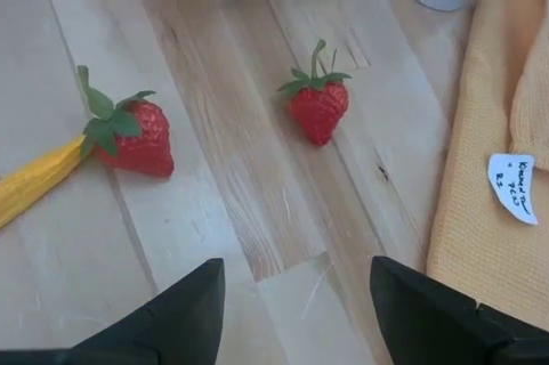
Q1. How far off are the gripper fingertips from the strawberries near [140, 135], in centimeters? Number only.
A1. 8.7

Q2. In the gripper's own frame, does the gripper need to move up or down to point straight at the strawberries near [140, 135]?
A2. up

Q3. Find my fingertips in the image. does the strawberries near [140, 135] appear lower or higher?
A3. higher

